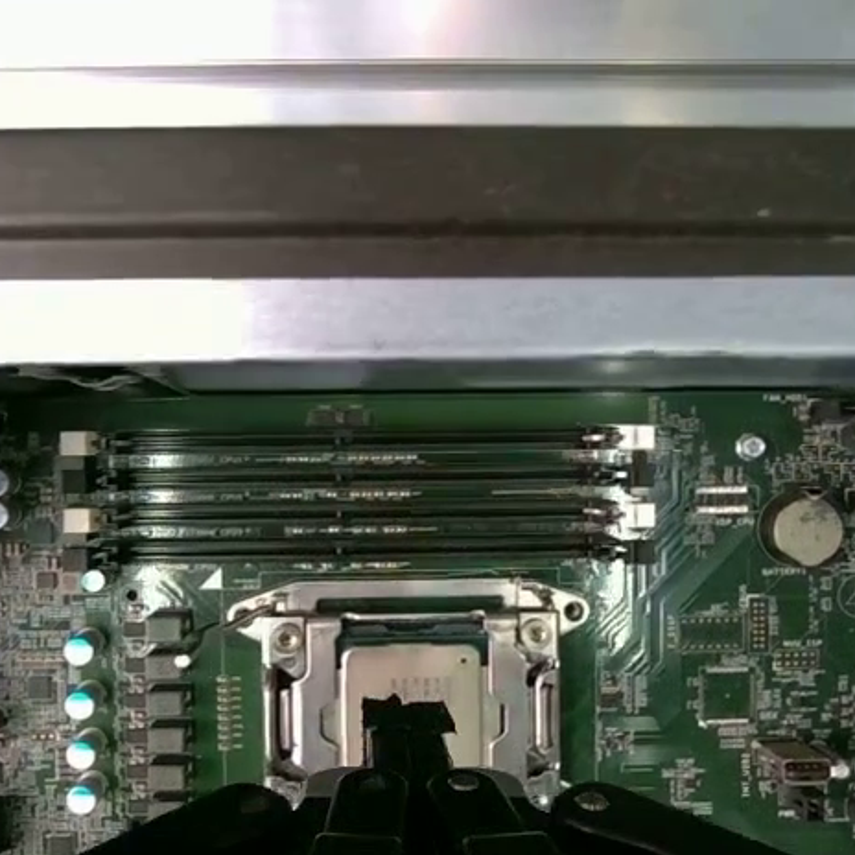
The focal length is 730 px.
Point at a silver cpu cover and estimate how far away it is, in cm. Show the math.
Pixel: (472, 645)
Edge pixels: (266, 680), (557, 687)
Size in the image = √((557 - 266)² + (687 - 680)²) = 291 px
True size ≈ 8.1 cm
Distance from the camera = focal length × true size / size in the image = 730 × 8.1 / 291 = 20.3 cm
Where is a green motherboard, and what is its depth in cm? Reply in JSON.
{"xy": [730, 653], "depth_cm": 21.1}
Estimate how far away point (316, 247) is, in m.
0.058
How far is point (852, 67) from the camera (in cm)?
22.2
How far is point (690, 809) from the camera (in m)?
0.211
